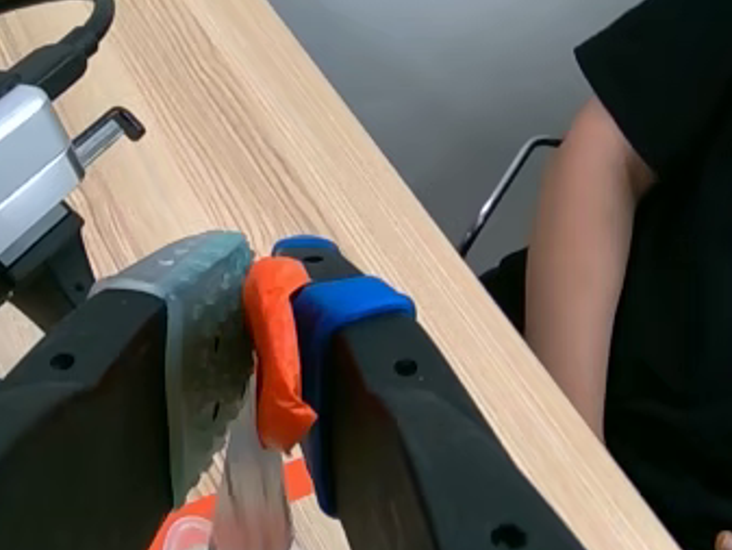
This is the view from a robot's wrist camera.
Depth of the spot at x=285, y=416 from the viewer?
106 mm.
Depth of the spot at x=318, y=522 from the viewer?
433 mm.
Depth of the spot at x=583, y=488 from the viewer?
498 mm.
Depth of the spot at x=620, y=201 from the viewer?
701 mm.
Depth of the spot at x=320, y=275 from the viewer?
113 mm.
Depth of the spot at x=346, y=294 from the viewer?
106 mm.
